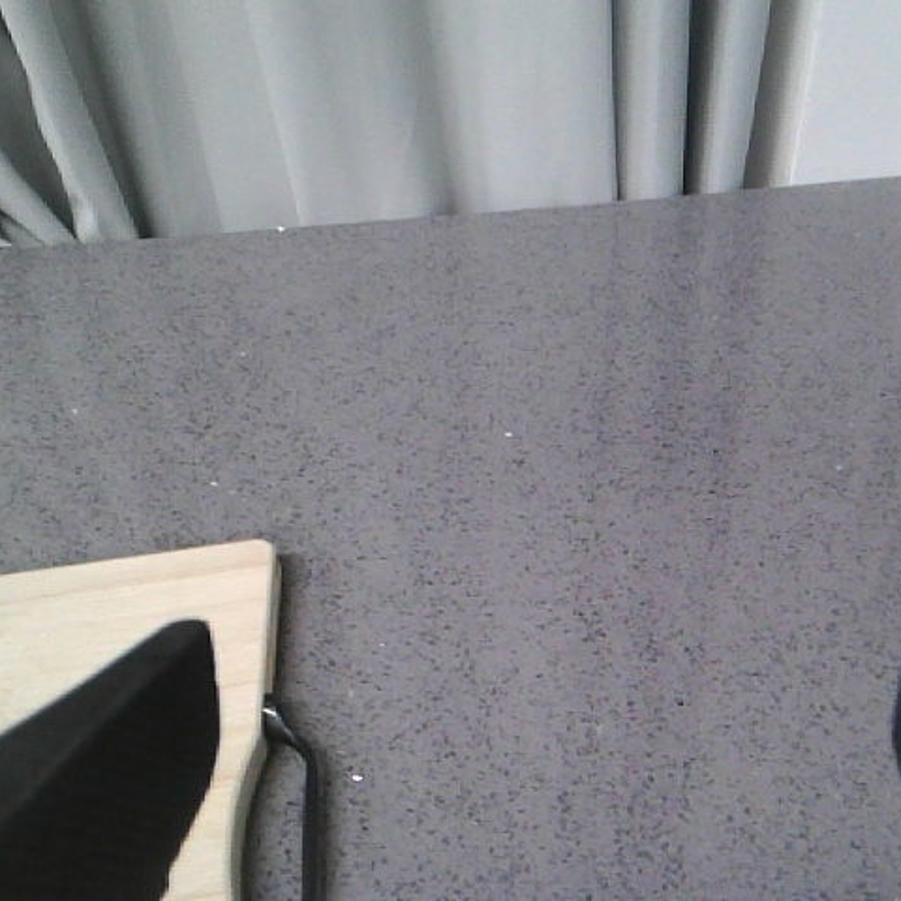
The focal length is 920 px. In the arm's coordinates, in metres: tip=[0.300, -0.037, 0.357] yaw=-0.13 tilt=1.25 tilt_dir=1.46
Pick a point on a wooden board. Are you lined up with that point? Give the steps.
Wooden board: at (47, 627)
Spot straight below the gripper: below the picture
Offset right in the picture ≈ -0.231 m
Offset up in the picture ≈ 0.185 m
Picture right, in the arm's axes = (cos(yaw), sin(yaw)) = (cos(-0.13), sin(-0.13)) = (0.992, -0.130)
Picture up, in the arm's axes = (-sin(yaw), cos(yaw)) = (0.130, 0.992)
Move = offset right × picture right + offset up × picture up = -0.231 × (0.992, -0.130) + 0.185 × (0.130, 0.992) = (-0.205, 0.214) m
New position = tip + move = (0.300, -0.037) + (-0.205, 0.214) = (0.095, 0.177) m
Distance to move = √((-0.205)² + 0.214²) = 0.296 m
Lined up (within 0.02 m)? 0.296 ≥ 0.02, so no
